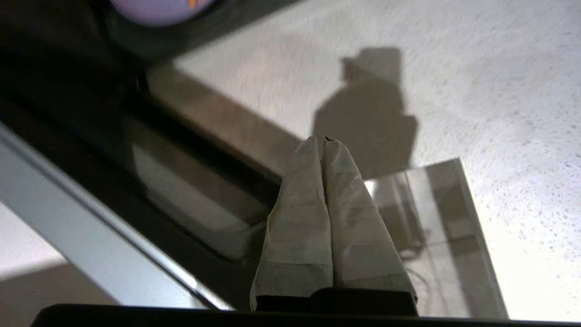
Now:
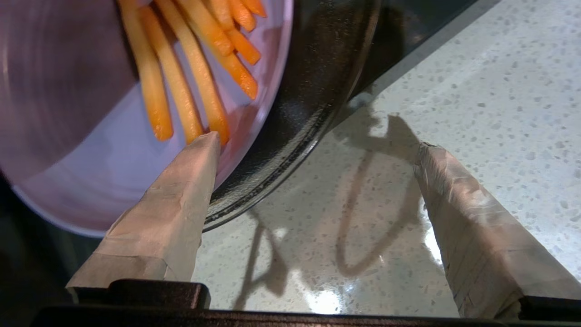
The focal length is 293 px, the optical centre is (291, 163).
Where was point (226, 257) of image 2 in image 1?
[193, 71]
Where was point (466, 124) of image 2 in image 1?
[315, 33]
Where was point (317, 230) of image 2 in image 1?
[239, 66]
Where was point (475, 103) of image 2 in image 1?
[322, 25]
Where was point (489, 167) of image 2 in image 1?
[318, 54]
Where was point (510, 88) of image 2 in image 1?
[336, 22]
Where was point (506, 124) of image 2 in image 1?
[330, 37]
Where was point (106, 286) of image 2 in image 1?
on the gripper
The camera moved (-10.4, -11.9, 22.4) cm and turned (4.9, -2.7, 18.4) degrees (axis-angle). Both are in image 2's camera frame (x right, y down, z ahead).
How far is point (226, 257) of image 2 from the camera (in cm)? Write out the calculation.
Same point in image 1: (193, 71)
Lens distortion: small
Corrected for the turn = (193, 71) rotated by (-4.9, 2.7, -18.4) degrees = (190, 131)
Parallax in y = 131 - 257 = -126 px
Pixels from centre = 131 - 163 = -32 px
Depth = (focal length × move down - pixels from centre × move ahead) / parallax = (293 × (-11.9) - (-32) × 22.4) / (-126) = (-3486.7 - (-716.8)) / (-126) = -2769.9 / (-126) = 22.0 cm
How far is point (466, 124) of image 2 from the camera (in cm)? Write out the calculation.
Same point in image 1: (315, 33)
Lens distortion: small
Corrected for the turn = (315, 33) rotated by (-4.9, 2.7, -18.4) degrees = (291, 58)
Parallax in x = 291 - 466 = -175 px
Pixels from centre = 291 - 291 = 0 px
Depth = (focal length × move right - pixels from centre × move ahead) / parallax = (293 × (-10.4) - 0 × 22.4) / (-175) = (-3047.2 - 0) / (-175) = -3047.2 / (-175) = 17.4 cm
